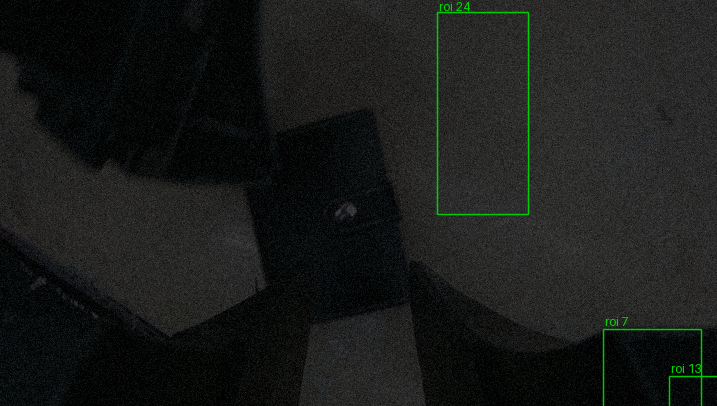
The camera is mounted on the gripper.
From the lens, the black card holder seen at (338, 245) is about 7.9 inches away.
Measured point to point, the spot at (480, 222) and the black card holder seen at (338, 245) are 3.1 inches apart.
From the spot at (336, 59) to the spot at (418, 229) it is 4.3 inches.
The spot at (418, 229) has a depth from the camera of 8.1 inches.
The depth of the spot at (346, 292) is 7.9 inches.
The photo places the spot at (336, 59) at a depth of 8.3 inches.
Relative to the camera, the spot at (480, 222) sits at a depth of 8.0 inches.
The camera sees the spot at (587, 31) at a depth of 7.7 inches.
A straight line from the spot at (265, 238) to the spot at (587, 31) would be 8.2 inches long.
